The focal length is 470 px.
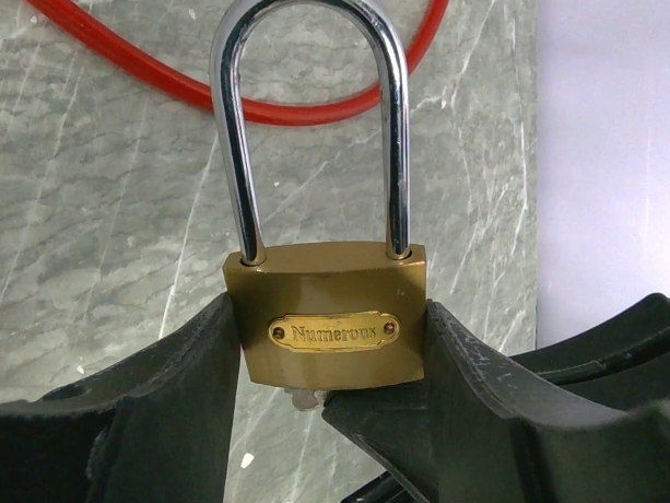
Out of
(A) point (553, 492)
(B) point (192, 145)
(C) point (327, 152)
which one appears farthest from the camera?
(C) point (327, 152)

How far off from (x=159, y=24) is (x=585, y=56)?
0.513 m

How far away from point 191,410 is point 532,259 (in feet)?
1.816

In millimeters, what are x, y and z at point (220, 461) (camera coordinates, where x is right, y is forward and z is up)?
(-27, 112, -50)

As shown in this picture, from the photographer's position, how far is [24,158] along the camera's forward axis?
0.219 meters

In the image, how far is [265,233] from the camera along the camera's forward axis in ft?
1.014

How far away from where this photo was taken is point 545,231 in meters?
0.593

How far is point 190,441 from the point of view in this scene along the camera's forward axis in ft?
0.302

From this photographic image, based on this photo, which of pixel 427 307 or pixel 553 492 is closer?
pixel 553 492

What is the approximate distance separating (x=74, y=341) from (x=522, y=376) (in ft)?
0.737

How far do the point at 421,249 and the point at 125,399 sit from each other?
3.42 inches

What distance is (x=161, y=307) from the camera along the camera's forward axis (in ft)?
0.872

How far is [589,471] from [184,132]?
0.263 metres

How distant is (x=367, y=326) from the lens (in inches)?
5.24

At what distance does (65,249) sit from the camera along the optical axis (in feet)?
0.763

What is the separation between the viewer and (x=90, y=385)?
0.083 m

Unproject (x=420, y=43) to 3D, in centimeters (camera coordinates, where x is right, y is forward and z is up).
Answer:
(7.1, 38.7, 17.2)

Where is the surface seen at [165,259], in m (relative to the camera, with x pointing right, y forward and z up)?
(-0.093, 0.266, -0.005)

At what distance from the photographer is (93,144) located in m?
0.238

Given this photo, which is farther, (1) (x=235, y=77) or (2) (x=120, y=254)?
(2) (x=120, y=254)

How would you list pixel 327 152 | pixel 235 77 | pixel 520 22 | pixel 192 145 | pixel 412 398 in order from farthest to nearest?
pixel 520 22
pixel 327 152
pixel 192 145
pixel 412 398
pixel 235 77

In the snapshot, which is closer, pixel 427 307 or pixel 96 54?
pixel 427 307

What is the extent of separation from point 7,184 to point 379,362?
0.188m
